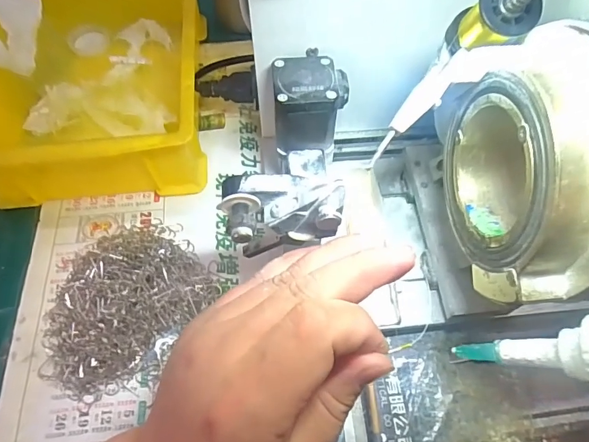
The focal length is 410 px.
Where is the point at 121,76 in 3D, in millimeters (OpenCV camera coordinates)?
(-164, -137, 400)

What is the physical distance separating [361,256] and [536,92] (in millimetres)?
91

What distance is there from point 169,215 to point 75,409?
6.02 inches

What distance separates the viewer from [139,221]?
345 millimetres

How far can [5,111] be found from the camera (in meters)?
0.34

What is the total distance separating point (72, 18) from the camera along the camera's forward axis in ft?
1.42

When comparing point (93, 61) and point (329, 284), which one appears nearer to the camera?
point (329, 284)

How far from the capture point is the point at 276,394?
139mm

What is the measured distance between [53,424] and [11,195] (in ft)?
0.59

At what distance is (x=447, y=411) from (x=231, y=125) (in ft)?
0.98

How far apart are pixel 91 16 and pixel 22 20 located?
0.08 meters

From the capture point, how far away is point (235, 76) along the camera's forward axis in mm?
353

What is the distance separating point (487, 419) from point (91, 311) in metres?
0.28

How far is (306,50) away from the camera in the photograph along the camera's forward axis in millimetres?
287

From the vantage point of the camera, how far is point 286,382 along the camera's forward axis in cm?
13.9

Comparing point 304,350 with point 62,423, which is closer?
point 304,350

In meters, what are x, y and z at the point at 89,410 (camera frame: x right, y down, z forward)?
(-0.135, 0.125, 0.275)

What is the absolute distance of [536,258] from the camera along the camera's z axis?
161 millimetres

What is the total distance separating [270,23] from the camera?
267mm

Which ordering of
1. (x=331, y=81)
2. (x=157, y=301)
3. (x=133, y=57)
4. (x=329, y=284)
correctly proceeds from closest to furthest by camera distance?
(x=329, y=284) → (x=331, y=81) → (x=157, y=301) → (x=133, y=57)

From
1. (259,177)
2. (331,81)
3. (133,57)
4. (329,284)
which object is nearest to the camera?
(329,284)

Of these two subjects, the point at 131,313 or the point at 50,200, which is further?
the point at 50,200

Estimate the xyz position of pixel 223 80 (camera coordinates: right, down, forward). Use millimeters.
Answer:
(-59, -118, 352)
